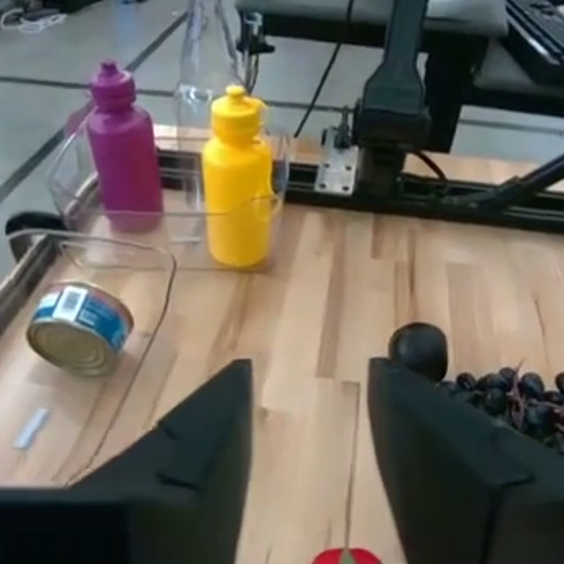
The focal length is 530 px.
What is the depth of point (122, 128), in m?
0.564
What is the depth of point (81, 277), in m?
0.588
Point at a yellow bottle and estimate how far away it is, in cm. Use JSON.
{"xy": [238, 152], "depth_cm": 51.2}
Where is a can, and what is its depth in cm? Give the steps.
Pixel: (79, 327)
Opposite edges: (37, 306), (121, 348)
Apparent span = sqrt((121 - 37)^2 + (348 - 306)^2) = 94 px
True span ≈ 7.7 cm
Distance from the camera = focal length * true span / apparent span = 530 * 7.7 / 94 = 43.4 cm
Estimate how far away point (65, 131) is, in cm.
267.8
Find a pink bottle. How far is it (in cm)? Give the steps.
Pixel: (120, 125)
Opposite edges: (110, 62), (135, 230)
Apparent span = sqrt((135 - 110)^2 + (230 - 62)^2) = 170 px
True span ≈ 19.0 cm
Distance from the camera = focal length * true span / apparent span = 530 * 19.0 / 170 = 59.2 cm
